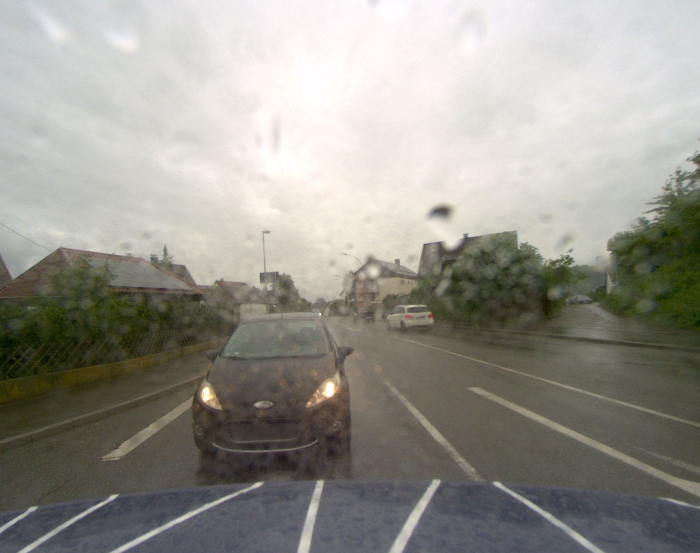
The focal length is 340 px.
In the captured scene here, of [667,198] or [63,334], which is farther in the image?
[667,198]

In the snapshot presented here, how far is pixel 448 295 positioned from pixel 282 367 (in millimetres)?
23381

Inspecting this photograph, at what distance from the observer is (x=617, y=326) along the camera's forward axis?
53.6 ft

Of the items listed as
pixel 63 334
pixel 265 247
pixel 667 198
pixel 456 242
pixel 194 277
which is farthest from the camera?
pixel 194 277

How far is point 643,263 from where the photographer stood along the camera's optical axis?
80.8 feet

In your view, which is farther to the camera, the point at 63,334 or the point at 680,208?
the point at 680,208

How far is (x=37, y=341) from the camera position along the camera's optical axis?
19.4 ft

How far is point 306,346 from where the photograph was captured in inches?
198

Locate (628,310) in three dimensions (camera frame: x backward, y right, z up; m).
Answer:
(-19.29, 14.46, -1.86)

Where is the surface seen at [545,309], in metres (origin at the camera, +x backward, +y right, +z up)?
(-21.87, 11.71, -2.07)

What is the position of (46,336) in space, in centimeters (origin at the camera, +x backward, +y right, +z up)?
(-631, -610, -120)

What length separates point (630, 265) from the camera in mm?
25276

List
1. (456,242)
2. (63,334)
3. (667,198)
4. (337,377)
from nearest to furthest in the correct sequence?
(337,377) → (63,334) → (667,198) → (456,242)

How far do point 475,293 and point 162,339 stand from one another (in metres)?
18.9

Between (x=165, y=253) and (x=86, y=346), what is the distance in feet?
133

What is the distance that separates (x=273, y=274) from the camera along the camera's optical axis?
28.0 m

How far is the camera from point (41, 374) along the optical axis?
5.84m

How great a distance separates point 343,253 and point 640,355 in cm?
4503

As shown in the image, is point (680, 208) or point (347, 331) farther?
point (347, 331)

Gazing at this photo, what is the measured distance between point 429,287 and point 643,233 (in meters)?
13.5

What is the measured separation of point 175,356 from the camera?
31.6 ft

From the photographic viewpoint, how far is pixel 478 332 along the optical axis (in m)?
18.7

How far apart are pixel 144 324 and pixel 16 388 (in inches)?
144
